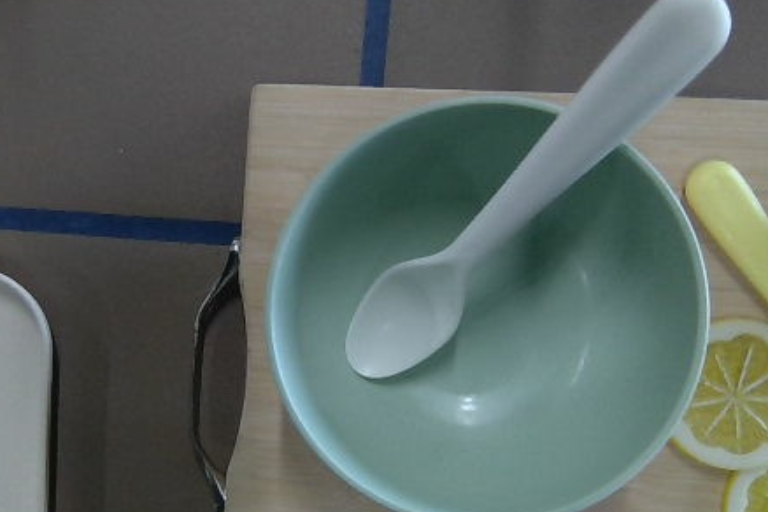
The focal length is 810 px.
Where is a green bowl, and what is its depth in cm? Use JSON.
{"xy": [563, 381], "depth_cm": 29.3}
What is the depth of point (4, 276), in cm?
35.2
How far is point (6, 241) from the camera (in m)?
0.359
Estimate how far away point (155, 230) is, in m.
0.352
